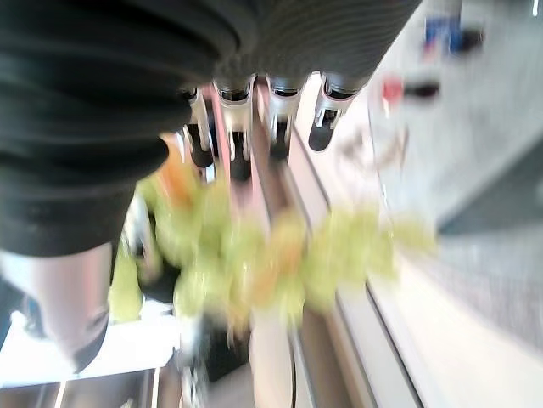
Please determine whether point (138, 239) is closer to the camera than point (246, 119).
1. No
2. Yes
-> 1
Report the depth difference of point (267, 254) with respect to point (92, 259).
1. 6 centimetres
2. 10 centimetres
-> 2
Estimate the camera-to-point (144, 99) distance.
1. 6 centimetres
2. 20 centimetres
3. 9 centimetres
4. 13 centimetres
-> 1
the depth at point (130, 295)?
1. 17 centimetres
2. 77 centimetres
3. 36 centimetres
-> 1
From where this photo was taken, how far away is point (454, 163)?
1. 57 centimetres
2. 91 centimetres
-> 1
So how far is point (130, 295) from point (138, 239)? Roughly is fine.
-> 4 centimetres
